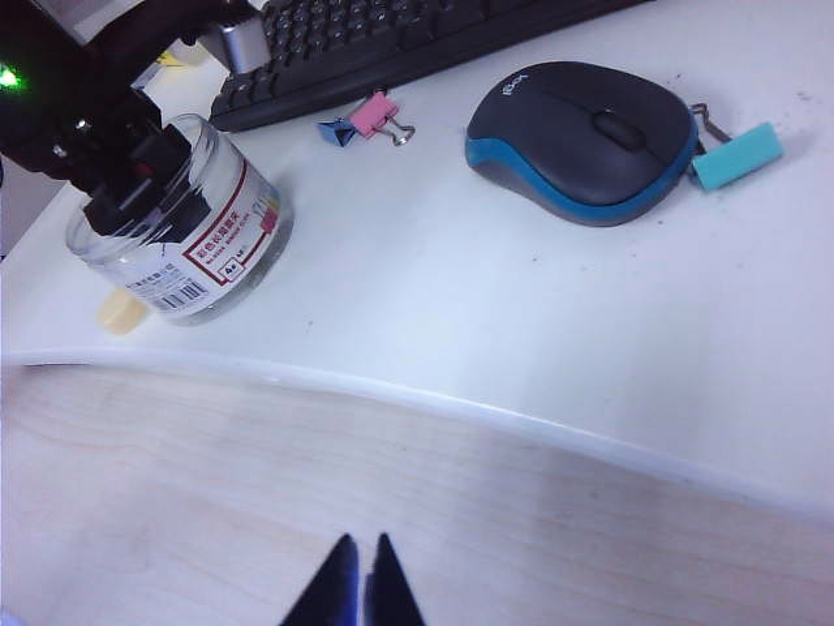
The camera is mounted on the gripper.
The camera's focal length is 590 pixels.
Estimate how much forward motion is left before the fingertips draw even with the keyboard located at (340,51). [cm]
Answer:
~35.7 cm
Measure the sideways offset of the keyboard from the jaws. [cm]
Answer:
Left: 5.3 cm
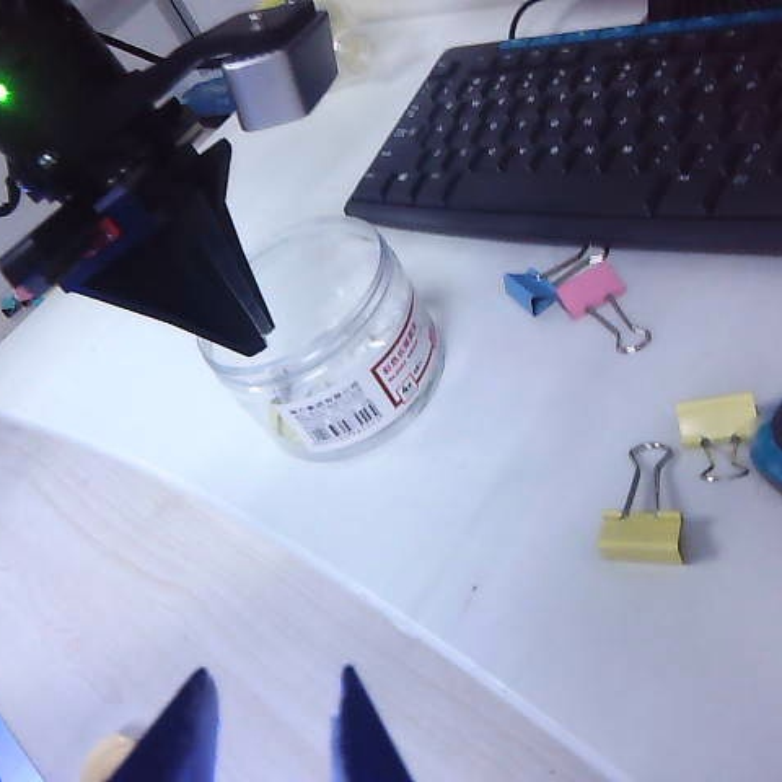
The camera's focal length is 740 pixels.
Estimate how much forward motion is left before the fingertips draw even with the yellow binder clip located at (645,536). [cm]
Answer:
~12.3 cm
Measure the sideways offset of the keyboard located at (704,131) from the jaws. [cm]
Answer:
Right: 16.2 cm
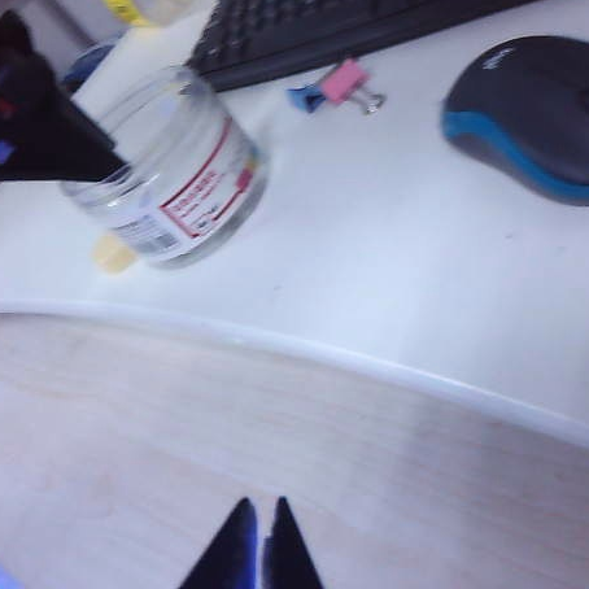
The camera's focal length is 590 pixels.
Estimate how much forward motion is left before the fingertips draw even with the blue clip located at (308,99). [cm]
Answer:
~30.6 cm
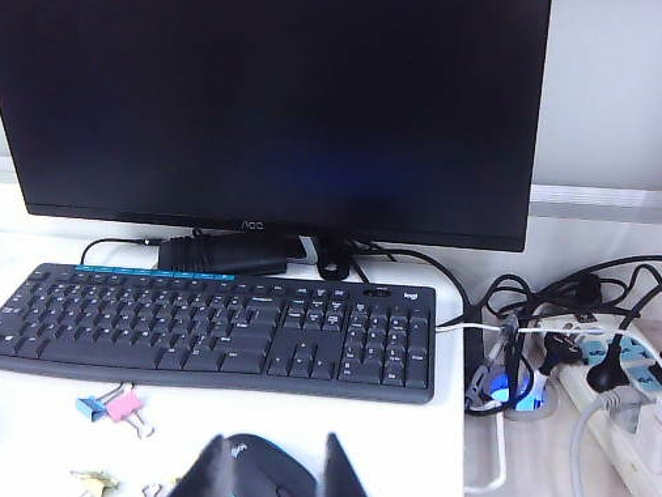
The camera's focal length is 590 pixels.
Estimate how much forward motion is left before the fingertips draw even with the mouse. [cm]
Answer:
~18.0 cm
